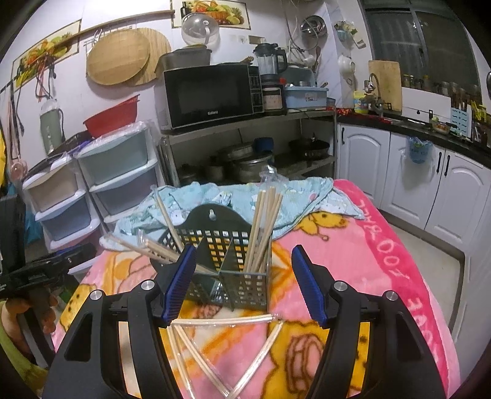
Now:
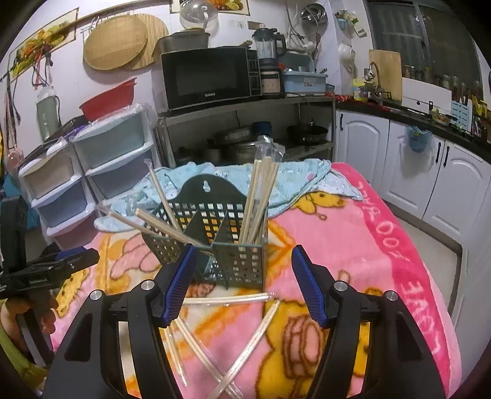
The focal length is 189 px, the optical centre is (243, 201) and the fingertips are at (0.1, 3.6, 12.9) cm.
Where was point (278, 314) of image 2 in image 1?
[281, 334]
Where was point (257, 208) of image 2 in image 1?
[262, 236]
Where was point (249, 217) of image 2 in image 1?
[253, 244]
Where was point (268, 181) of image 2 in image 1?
[272, 211]
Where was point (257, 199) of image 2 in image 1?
[261, 228]
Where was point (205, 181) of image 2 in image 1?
[211, 210]
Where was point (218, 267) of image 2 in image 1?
[223, 289]
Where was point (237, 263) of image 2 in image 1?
[242, 288]
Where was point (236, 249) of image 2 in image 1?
[242, 276]
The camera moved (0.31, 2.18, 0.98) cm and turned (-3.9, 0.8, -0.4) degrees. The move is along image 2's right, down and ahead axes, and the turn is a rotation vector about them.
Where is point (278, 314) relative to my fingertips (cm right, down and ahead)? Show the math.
Same point in image 1: (281, 334)
Lens distortion: too large to triangulate
Depth ≈ 23.1 cm
Right of the camera ≈ 4.9 cm
Down from the camera ≈ 16.0 cm
Offset = (right, down, depth) - fingertips = (4.9, 16.0, 23.1) - (0.1, 3.6, 12.9) = (4.8, 12.4, 10.2) cm
Is that point where the fingertips would close? no
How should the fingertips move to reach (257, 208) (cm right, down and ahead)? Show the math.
Same point in image 1: (262, 236)
Lens distortion: small
Without the rotation = (262, 236) rotated by (3.9, -0.8, 0.4) degrees = (259, 223)
Disparity in y = 223 - 208 = 15 px
Pixels from centre = 223 - 201 = 22 px
Depth = (focal length × move down - pixels from centre × move ahead) / disparity = (189 × 2.18 - 22 × 0.98) / 15 = (412.02 - 21.56) / 15 = 390.46 / 15 = 26.0 cm
Right of the camera = (x - centre x) × depth / focal length = (257 - 243) × 26.0 / 189 = 1.9 cm
Down from the camera = (y - centre y) × depth / focal length = (208 - 201) × 26.0 / 189 = 1.0 cm
Offset = (right, down, depth) - fingertips = (1.9, 1.0, 26.0) - (0.1, 3.6, 12.9) = (1.8, -2.6, 13.1) cm
Is that point where the fingertips would close? no
